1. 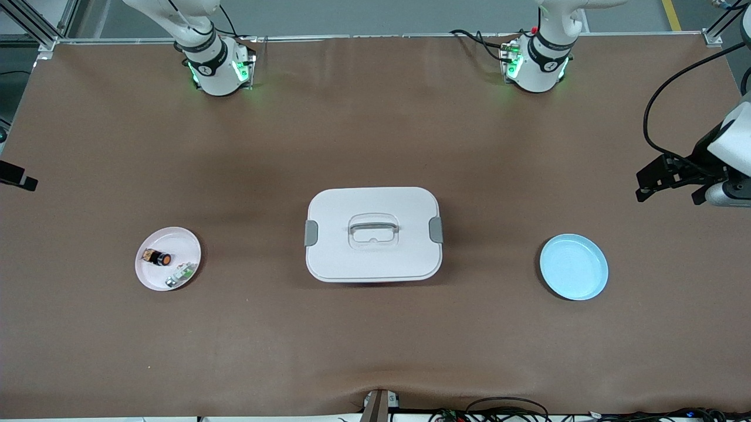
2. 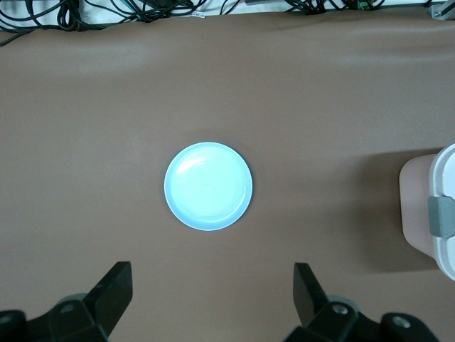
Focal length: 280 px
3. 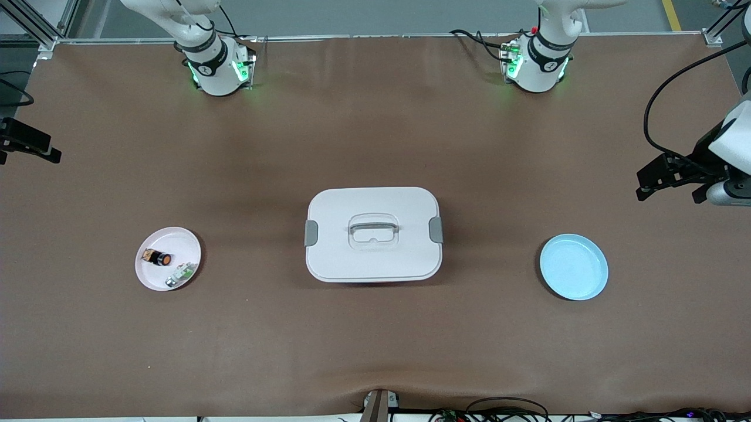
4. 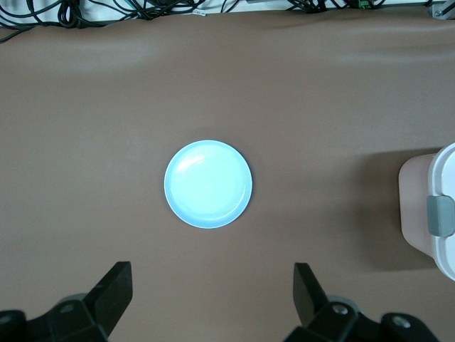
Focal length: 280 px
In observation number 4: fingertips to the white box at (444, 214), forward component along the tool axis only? 0.267m
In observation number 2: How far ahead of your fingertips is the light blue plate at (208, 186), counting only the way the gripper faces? 0.428m
